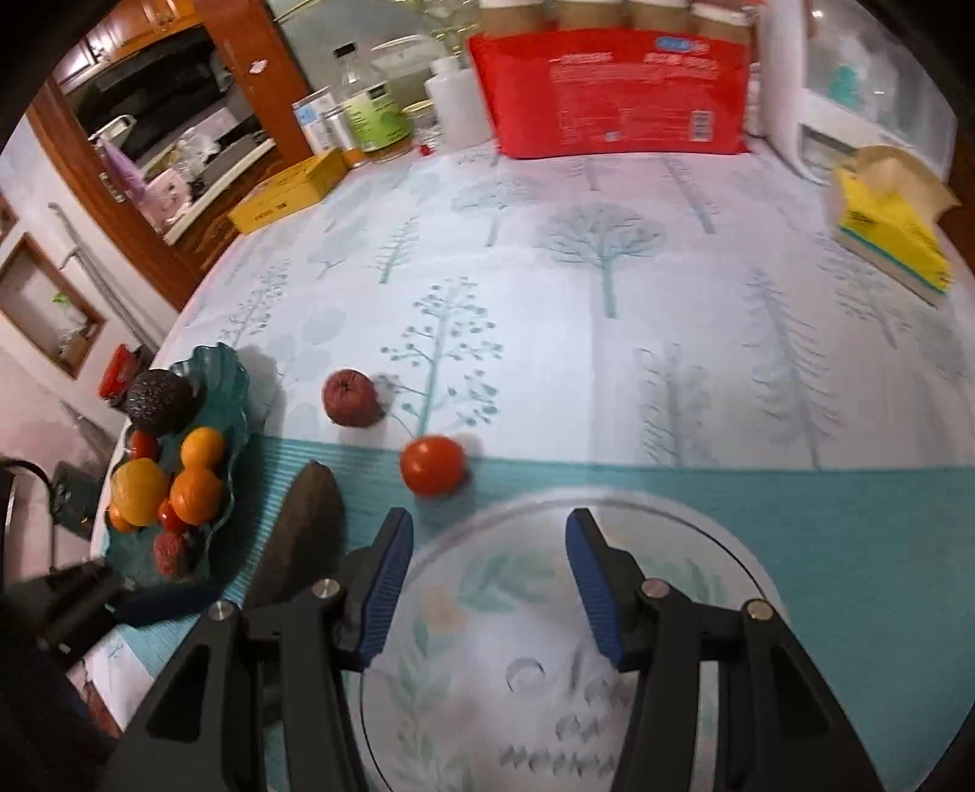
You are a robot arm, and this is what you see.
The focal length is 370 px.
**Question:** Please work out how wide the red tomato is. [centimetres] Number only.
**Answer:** 2.9

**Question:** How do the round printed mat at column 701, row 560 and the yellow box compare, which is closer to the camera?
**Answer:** round printed mat

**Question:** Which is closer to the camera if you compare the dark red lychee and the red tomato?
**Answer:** red tomato

